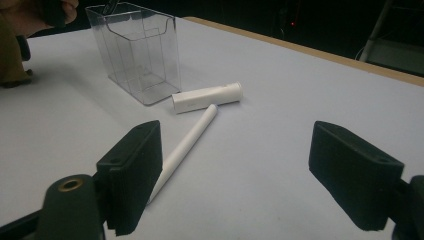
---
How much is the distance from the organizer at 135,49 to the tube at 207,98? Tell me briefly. Roughly 100 mm.
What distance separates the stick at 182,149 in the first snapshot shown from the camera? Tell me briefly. Around 209 mm.
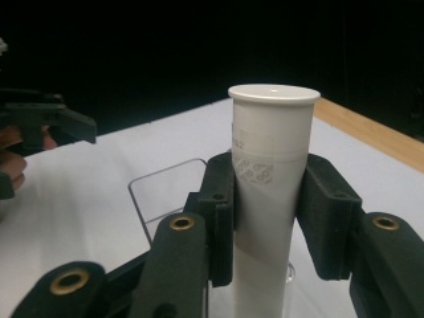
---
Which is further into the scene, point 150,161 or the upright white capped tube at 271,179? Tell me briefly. That's point 150,161.
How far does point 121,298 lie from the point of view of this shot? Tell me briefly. Roughly 63 mm from the viewpoint.
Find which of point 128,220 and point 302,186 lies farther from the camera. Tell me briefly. Point 128,220 is further away.
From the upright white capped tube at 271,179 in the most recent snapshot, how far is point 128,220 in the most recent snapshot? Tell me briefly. Around 277 mm.
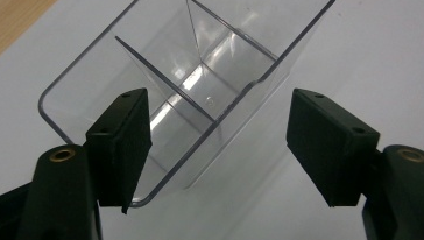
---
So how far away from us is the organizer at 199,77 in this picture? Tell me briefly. Estimated at 205 mm.
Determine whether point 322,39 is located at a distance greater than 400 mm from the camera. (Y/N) N
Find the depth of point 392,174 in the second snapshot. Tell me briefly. 349 mm from the camera.
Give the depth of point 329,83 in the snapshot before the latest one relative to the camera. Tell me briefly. Depth: 1341 mm.
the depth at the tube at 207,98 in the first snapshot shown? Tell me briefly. Roughly 272 mm from the viewpoint.
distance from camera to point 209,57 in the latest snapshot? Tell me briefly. Roughly 208 mm.
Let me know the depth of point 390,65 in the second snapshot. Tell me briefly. It's roughly 1350 mm from the lens.
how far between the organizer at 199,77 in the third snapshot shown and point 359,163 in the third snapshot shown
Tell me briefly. Close to 148 mm.
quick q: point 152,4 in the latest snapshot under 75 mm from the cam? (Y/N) N
